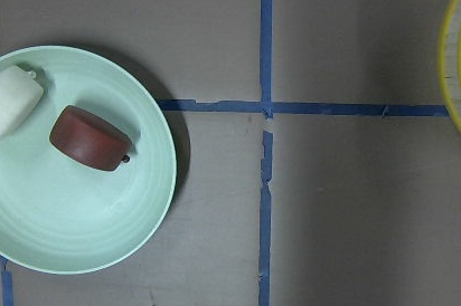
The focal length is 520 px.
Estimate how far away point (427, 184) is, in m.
0.474
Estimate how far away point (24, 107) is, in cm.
44.0
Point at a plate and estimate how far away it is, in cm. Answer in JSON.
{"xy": [57, 231], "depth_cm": 47.8}
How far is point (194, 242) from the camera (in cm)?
48.5
